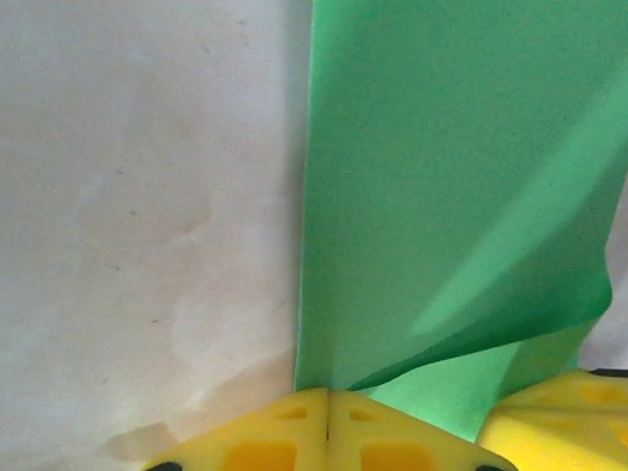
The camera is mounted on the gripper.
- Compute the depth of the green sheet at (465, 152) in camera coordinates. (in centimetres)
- around 8.8 centimetres
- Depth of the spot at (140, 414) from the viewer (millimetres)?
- around 73 millimetres
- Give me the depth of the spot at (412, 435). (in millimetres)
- around 71 millimetres
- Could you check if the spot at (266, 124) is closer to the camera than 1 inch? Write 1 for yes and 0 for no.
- 0
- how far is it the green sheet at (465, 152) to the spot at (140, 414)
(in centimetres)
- around 7.1 centimetres
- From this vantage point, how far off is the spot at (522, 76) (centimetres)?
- around 8.8 centimetres
